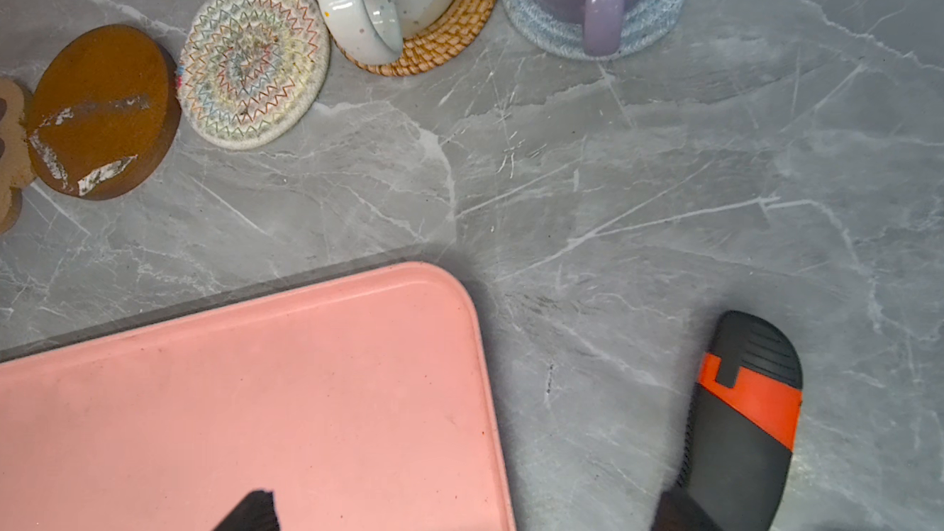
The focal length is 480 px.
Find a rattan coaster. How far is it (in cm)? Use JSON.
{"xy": [449, 35], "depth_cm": 26.8}
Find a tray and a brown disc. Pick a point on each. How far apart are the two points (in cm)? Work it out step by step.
Tray: pixel (66, 464), depth ~ 27.7 cm
Brown disc: pixel (103, 115), depth ~ 30.4 cm
Gap across the image ~ 19.6 cm
Depth gap = 30.4 - 27.7 = 2.7 cm
Total distance = sqrt(gap across the image**2 + depth gap**2) = sqrt(19.6**2 + 2.7**2) = 19.8 cm
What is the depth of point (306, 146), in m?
0.283
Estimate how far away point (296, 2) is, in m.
0.293
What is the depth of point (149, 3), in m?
0.327
